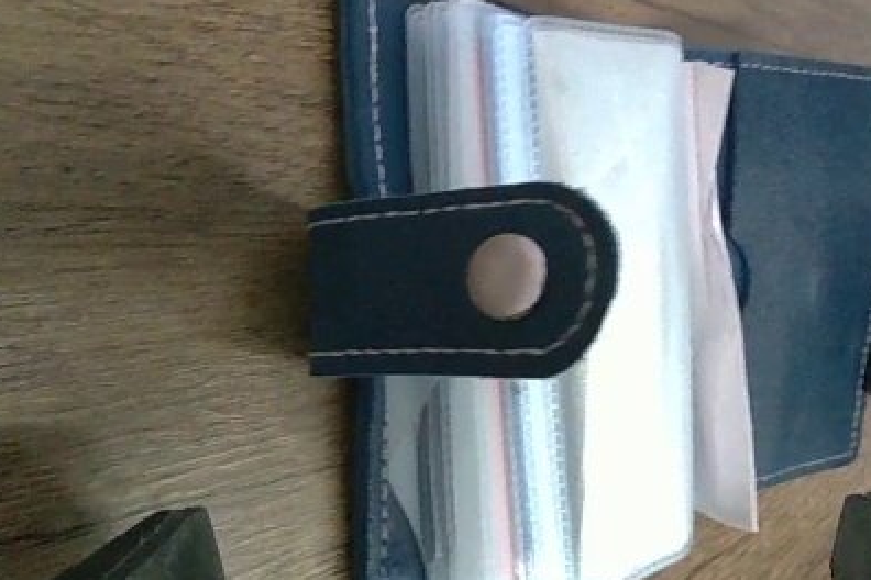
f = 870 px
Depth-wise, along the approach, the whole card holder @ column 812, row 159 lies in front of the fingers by 12.1cm.
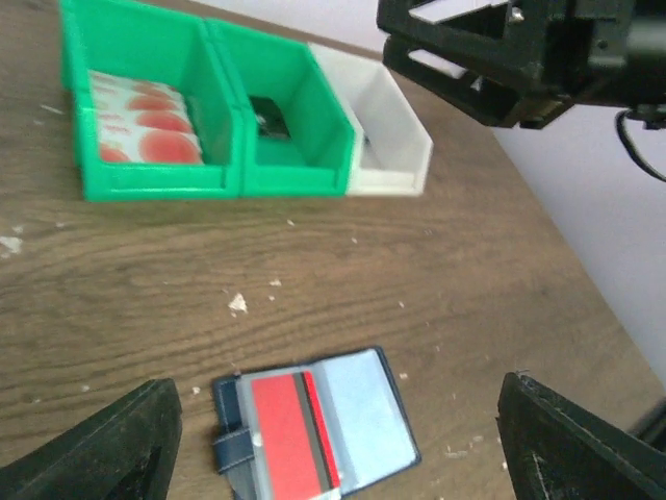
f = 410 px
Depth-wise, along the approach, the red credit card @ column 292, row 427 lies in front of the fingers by 14.2cm.
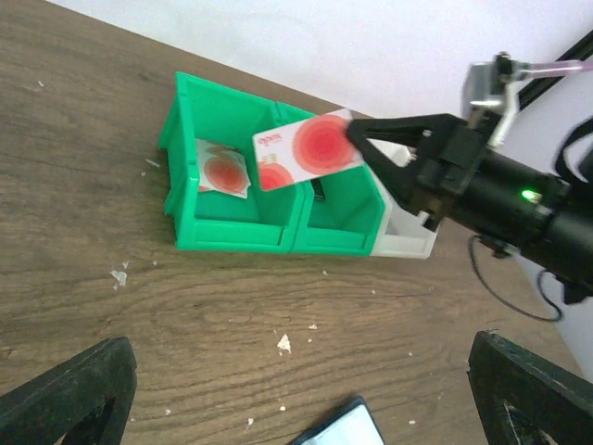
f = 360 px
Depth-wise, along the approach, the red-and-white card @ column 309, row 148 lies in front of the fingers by 22.9cm.
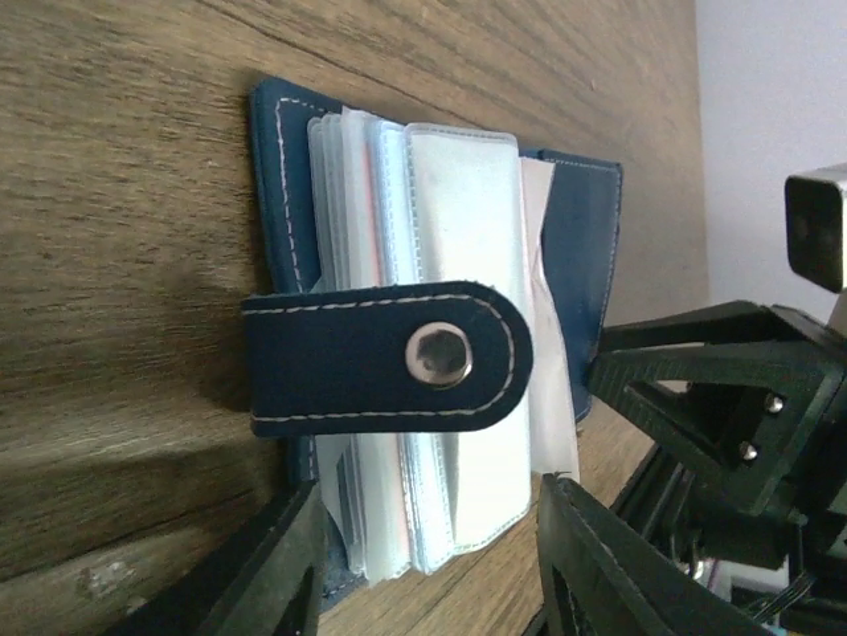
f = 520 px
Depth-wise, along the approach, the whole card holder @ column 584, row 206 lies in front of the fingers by 11.0cm.
